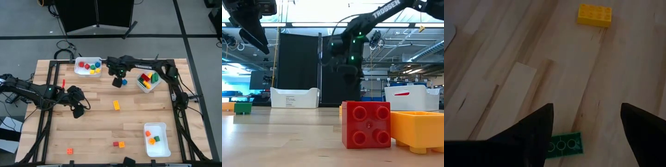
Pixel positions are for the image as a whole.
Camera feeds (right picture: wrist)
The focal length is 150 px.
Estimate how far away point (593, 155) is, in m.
0.242
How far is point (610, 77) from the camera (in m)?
0.276
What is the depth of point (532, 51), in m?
0.276
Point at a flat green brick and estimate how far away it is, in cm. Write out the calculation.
Pixel: (564, 144)
Endpoints: (561, 134), (565, 156)
Apparent span = √((565 - 561)² + (156 - 134)²) = 22 px
Real span ≈ 3.1 cm
Distance = focal length · real span / apparent span = 150 · 3.1 / 22 = 21.1 cm
